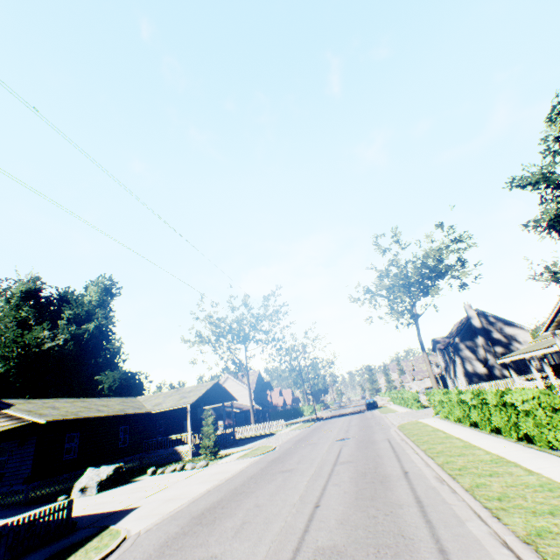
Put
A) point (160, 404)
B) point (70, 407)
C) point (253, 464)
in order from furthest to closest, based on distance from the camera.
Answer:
point (160, 404) > point (70, 407) > point (253, 464)

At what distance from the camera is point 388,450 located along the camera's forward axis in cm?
1345

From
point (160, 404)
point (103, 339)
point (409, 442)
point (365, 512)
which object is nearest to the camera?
point (365, 512)

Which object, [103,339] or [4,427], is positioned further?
[103,339]

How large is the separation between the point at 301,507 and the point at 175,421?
28.4m

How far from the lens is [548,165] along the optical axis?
45031mm

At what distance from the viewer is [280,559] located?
5.49 metres

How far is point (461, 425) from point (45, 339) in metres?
45.2

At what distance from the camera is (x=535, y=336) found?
66.9m

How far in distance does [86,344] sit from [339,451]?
4071cm

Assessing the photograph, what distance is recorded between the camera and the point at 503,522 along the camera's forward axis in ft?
16.8

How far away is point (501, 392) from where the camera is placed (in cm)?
1049

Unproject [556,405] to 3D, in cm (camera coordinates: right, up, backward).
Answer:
(861, -392, -873)

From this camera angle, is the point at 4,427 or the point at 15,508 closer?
the point at 15,508

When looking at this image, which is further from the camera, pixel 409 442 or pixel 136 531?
pixel 409 442

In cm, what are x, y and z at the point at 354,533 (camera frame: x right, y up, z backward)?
(160, -542, -599)

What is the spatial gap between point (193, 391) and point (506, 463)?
90.1 feet

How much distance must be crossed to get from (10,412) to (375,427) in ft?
85.2

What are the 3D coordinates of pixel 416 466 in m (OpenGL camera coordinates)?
(4.84, -6.65, -9.96)

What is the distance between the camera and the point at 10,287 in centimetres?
4212

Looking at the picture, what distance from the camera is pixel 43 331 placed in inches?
1597

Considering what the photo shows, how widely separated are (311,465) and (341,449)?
3332 millimetres

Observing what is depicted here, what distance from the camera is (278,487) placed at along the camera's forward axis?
411 inches
